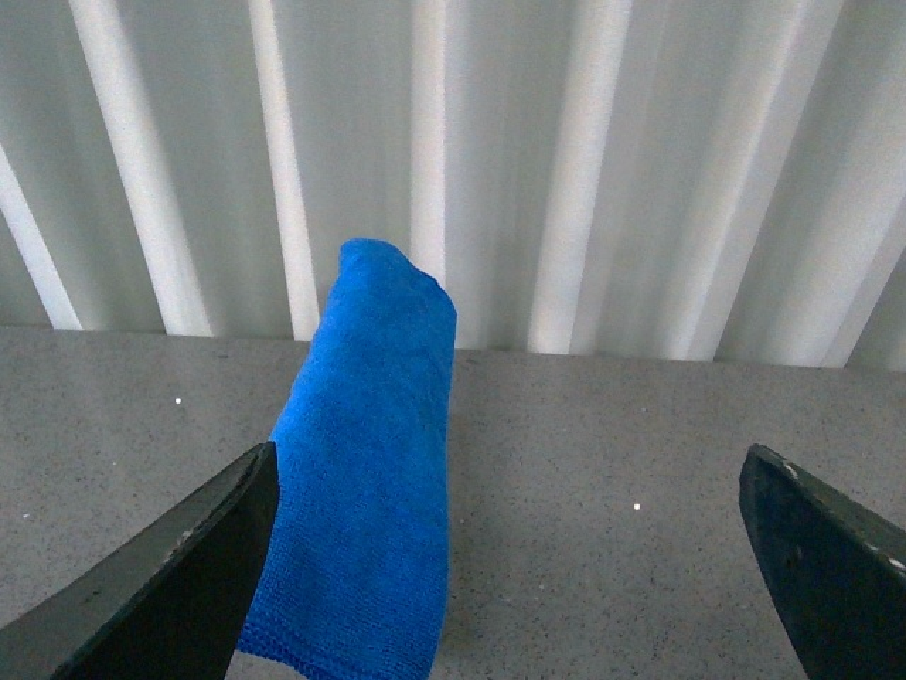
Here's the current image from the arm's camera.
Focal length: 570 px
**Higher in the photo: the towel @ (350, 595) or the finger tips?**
the finger tips

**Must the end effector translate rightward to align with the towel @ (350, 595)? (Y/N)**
N

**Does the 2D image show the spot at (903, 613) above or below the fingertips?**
below

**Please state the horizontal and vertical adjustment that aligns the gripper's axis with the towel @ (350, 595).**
5.3 cm left, then 14.6 cm down

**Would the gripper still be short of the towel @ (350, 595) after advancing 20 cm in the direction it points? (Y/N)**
N

